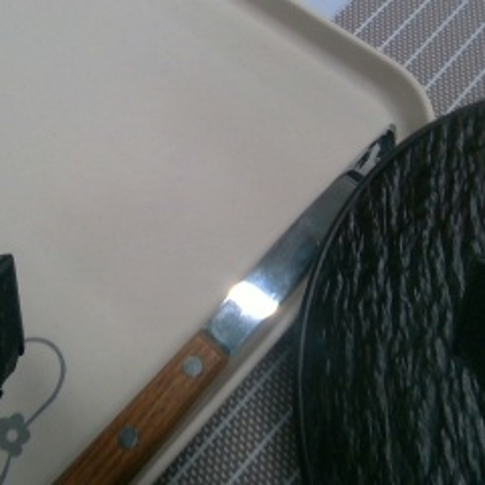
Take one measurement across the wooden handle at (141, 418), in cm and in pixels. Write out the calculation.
Real span ≈ 1.4 cm
Endpoints: (128, 406), (163, 440)
Span in the image = sqrt((163 - 128)^2 + (440 - 406)^2) = 49 px
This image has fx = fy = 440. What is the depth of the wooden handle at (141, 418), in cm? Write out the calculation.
Depth = focal length * real span / span in the image = 440 * 1.4 / 49 = 12.6 cm
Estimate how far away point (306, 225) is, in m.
0.158
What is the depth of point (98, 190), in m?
0.168
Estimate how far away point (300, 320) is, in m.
0.125
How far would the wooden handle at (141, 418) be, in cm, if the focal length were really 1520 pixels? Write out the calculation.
Depth = focal length * real span / span in the image = 1520 * 1.4 / 49 = 43.4 cm
